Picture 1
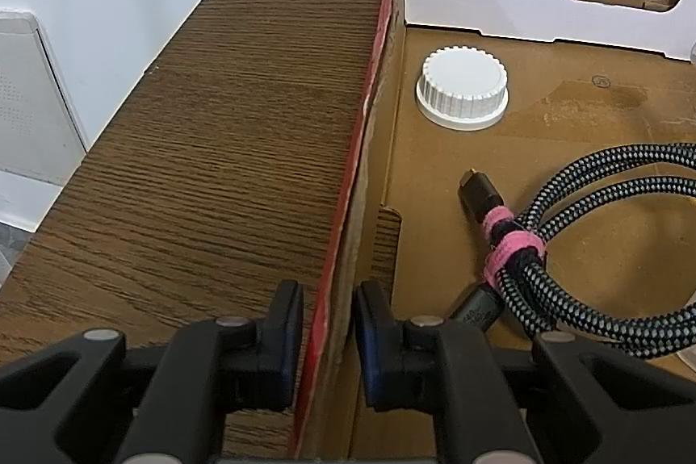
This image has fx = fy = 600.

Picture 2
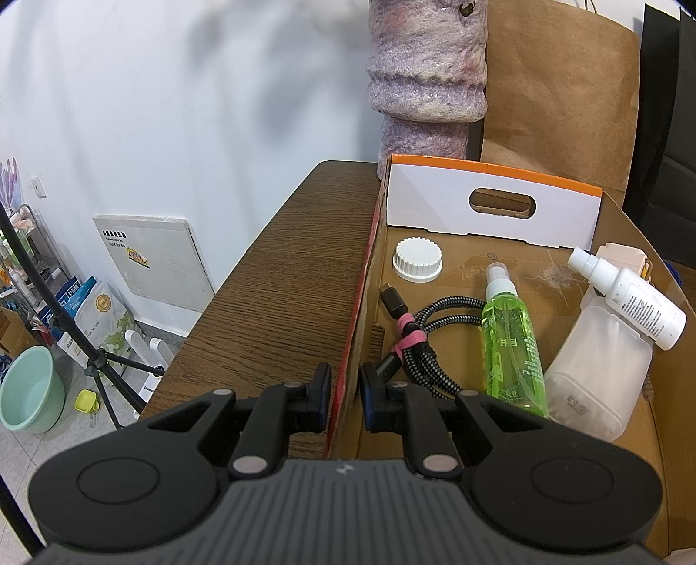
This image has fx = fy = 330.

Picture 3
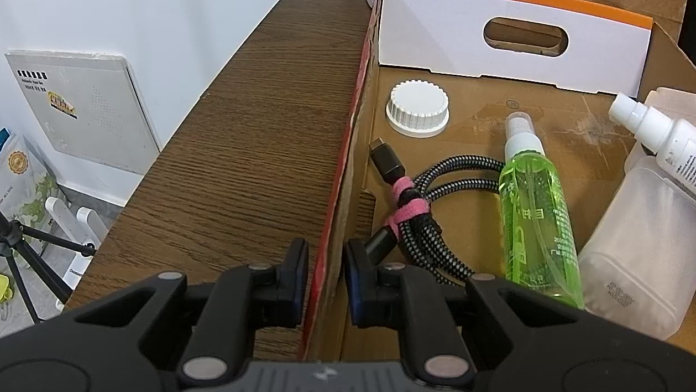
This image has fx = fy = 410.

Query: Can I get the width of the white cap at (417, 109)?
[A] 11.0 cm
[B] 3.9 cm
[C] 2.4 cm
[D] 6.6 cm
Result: [B]
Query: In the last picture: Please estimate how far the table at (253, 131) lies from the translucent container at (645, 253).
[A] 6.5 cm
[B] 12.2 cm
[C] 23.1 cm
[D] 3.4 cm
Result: [C]
